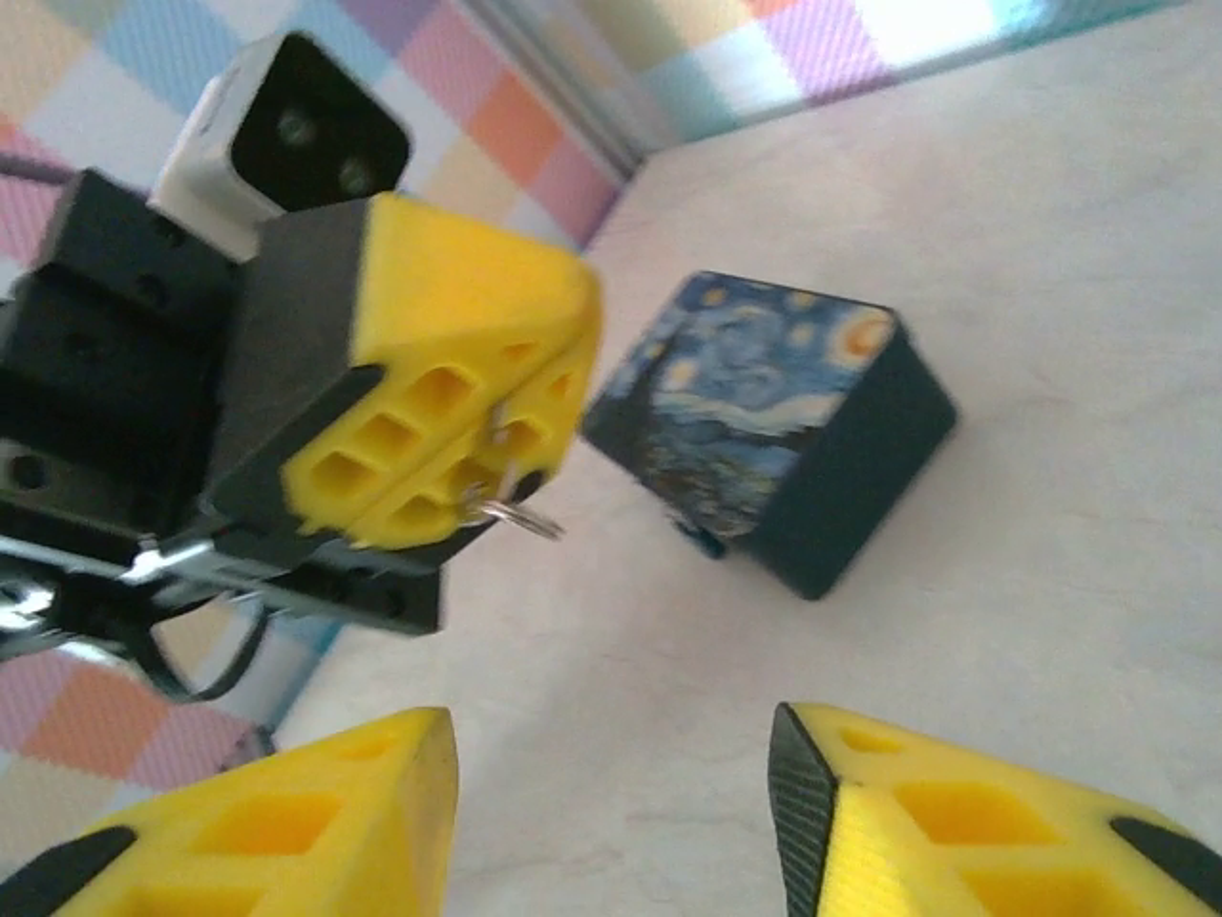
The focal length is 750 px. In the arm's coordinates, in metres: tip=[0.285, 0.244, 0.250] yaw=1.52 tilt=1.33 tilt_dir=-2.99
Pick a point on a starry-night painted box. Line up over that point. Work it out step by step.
Starry-night painted box: pixel (778, 411)
Going straight down, the gripper lands: below the image
Gap right in the image: about -0.027 m
Gap up in the image: about 0.225 m
Image right, in the arm's axes = (cos(yaw), sin(yaw)) = (cos(1.52), sin(1.52)) = (0.051, 0.999)
Image up, in the arm's axes = (-sin(yaw), cos(yaw)) = (-0.999, 0.051)
Move = gap right * image right + gap up * image up = -0.027 * (0.051, 0.999) + 0.225 * (-0.999, 0.051) = (-0.226, -0.015) m
Goal = tip + move = (0.285, 0.244) + (-0.226, -0.015) = (0.059, 0.229) m
Length of the move = sqrt((-0.226)^2 + (-0.015)^2) = 0.226 m
Lined up before the move (within 0.02 m)? 0.226 >= 0.02, so no
